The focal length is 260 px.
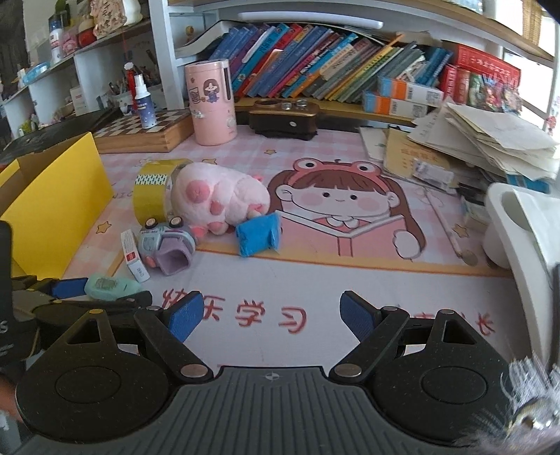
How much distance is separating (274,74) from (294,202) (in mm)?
390

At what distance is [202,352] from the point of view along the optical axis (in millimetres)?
193

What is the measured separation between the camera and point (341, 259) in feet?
0.85

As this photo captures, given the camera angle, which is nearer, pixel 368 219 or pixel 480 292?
pixel 480 292

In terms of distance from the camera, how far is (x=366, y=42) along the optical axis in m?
0.43

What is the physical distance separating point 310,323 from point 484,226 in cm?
27.5

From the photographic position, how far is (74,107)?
2.468 ft

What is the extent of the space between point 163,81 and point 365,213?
1.756 ft

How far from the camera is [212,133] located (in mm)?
455

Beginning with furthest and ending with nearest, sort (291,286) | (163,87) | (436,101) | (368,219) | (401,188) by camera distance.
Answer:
1. (163,87)
2. (436,101)
3. (401,188)
4. (368,219)
5. (291,286)

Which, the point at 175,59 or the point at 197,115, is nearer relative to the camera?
the point at 197,115

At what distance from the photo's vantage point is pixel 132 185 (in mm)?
391

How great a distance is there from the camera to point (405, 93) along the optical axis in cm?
43.7

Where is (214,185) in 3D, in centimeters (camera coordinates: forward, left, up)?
(24.3, 5.3, 4.5)

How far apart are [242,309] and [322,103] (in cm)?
49.2

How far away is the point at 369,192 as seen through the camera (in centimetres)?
33.9

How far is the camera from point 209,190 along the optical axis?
0.24m

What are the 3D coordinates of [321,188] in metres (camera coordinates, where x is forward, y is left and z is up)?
(0.349, -0.070, 0.060)

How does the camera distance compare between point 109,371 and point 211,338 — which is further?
point 211,338

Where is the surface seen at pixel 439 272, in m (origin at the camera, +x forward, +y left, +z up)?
(0.233, -0.179, -0.042)

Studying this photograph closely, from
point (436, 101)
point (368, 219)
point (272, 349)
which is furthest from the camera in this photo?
point (436, 101)

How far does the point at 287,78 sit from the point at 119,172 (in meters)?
0.42

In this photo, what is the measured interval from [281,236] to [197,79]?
319 millimetres
